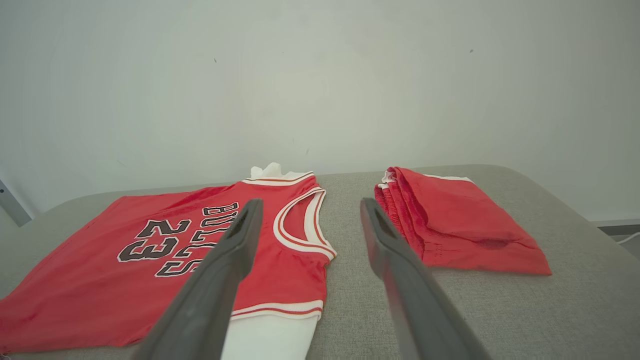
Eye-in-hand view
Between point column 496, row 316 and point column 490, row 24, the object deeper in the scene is point column 490, row 24.
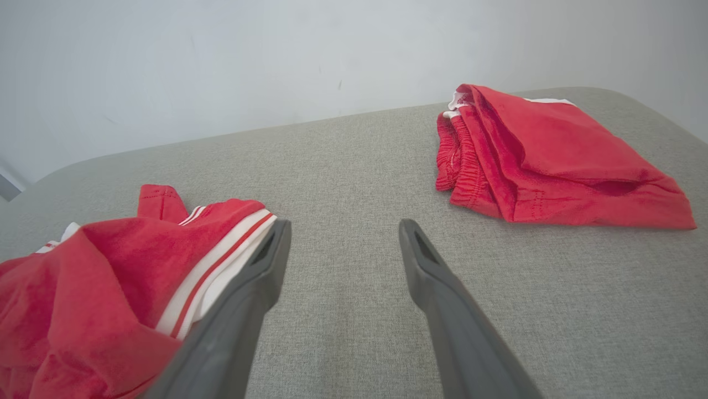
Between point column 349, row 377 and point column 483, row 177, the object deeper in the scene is point column 483, row 177.
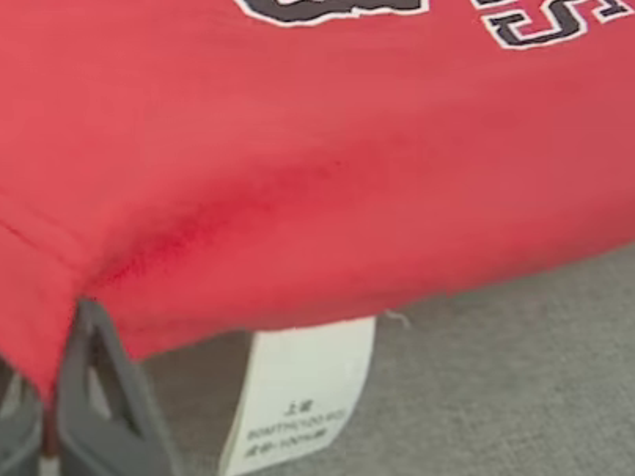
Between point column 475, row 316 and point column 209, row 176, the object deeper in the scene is point column 475, row 316.
